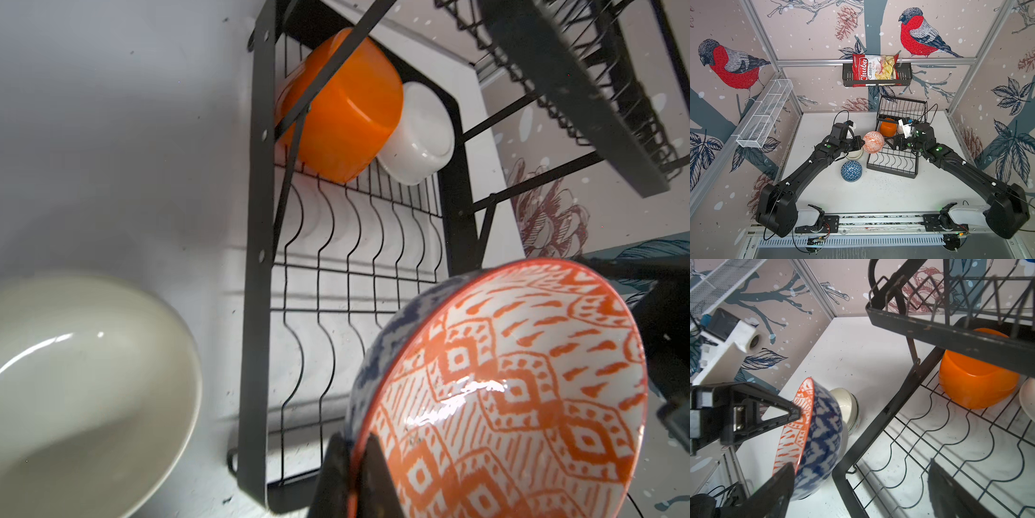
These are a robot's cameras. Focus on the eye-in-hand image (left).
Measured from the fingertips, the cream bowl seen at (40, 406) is 193 mm away.
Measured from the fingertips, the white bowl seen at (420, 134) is 332 mm away.
